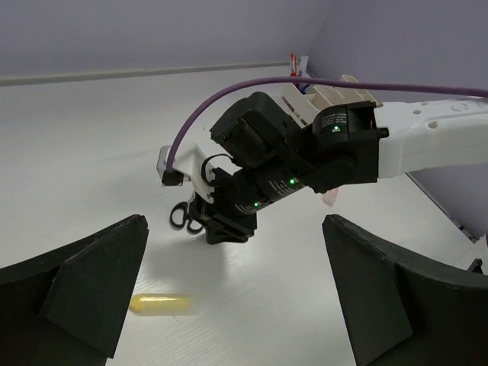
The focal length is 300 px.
What is the lateral distance, with direction, from the gripper tips to the small black-handled scissors in cm? -> left 10.0 cm
does the gripper need to shift right to line up with the yellow marker
(yes/no) -> no
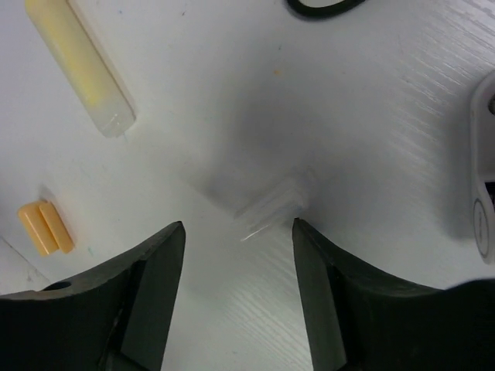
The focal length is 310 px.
What is the lateral distance, with direction, from the gripper tips to the pale yellow tube seen at (x=63, y=32) in cm? -> left 9.3 cm
does the gripper need to shift right to line up with the yellow marker seen at (x=42, y=222)
(yes/no) -> no
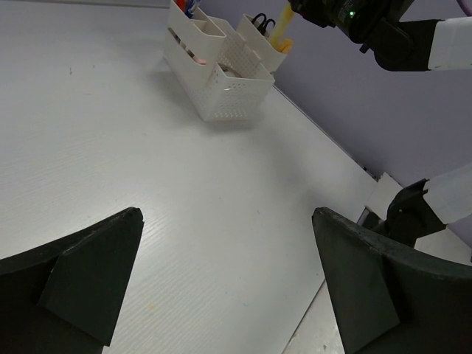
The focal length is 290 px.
What is the lateral distance, with direction, from the gripper tips to the white organiser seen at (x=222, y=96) in cm? -> left 2.1 cm
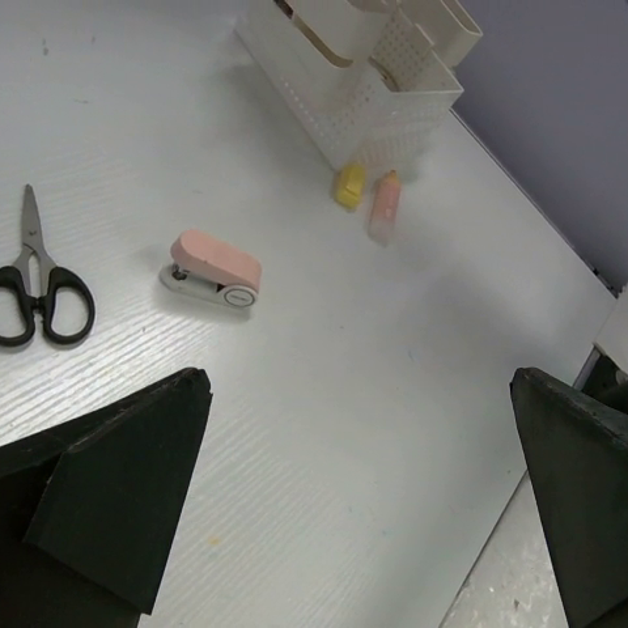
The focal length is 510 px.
What is the lateral distance, with direction, from the gripper tips to the yellow marker in cm? -> left 1.9 cm
